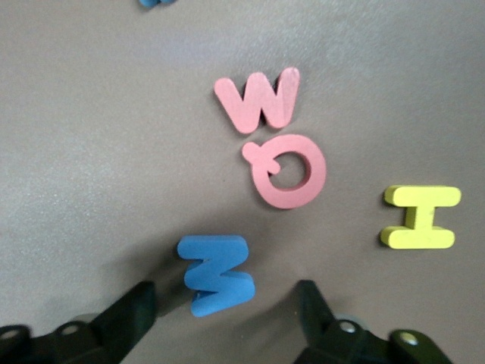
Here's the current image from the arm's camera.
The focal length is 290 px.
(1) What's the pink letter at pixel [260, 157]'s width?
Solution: 3 centimeters
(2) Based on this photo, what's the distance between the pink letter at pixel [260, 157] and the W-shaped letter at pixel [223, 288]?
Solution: 6 centimeters
